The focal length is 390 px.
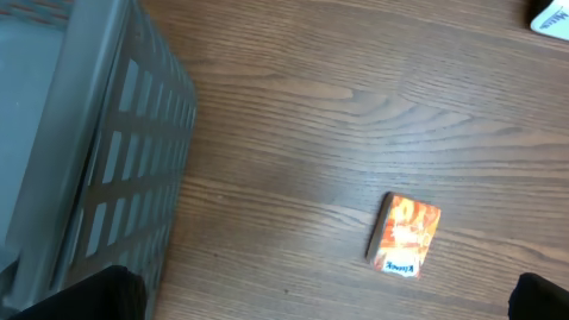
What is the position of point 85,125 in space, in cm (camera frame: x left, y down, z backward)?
(6.0, -1.1, -12.4)

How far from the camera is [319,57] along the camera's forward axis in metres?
0.404

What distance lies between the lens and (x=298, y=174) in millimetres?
405

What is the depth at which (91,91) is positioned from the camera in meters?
0.123

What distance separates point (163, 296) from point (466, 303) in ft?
1.037

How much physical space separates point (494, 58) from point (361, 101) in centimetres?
15.2

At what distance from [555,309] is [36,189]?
13.9cm

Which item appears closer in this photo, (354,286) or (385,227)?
(385,227)

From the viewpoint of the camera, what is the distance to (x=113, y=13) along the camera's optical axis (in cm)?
12.2

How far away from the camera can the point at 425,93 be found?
397mm

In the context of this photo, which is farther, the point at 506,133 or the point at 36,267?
the point at 506,133

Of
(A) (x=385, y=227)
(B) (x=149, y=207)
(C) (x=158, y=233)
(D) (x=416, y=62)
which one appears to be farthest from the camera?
(D) (x=416, y=62)

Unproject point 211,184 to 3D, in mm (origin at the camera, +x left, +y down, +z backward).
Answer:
(74, 26, -410)

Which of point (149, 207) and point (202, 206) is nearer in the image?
point (149, 207)

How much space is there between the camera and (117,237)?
0.734 feet

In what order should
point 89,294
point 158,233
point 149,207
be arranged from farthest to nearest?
point 158,233
point 149,207
point 89,294

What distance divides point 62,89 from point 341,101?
310 millimetres

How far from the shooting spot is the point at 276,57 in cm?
40.6

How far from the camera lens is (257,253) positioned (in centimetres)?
40.7

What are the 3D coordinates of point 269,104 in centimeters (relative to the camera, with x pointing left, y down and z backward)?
(1.5, -5.8, -40.7)

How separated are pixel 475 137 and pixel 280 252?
0.240 m

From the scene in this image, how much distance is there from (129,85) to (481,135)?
1.138 ft

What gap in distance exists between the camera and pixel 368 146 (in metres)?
0.400
